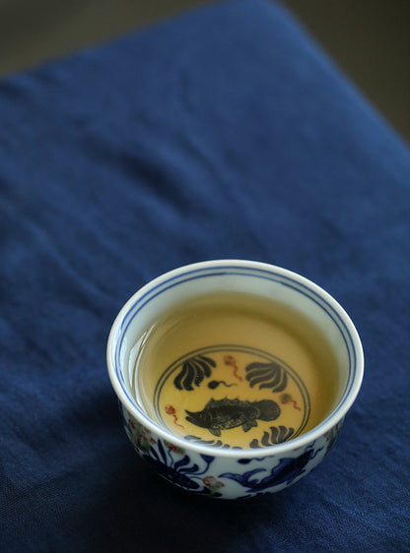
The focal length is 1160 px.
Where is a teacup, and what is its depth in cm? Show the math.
Pixel: (234, 376)
Edge pixels: (107, 364), (360, 384)
Span in the image = √((360 - 107)² + (384 - 364)²) = 254 px
Actual span ≈ 7.2 cm
Depth = focal length × actual span / span in the image = 1160 × 7.2 / 254 = 32.9 cm
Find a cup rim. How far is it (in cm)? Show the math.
Pixel: (239, 452)
Edge pixels: (106, 349), (361, 375)
Span in the image = √((361 - 106)² + (375 - 349)²) = 256 px
Actual span ≈ 6.7 cm
Depth = focal length × actual span / span in the image = 1160 × 6.7 / 256 = 30.4 cm
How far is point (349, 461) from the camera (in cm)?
33.8
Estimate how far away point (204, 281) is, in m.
0.344
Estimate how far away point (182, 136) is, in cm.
44.0
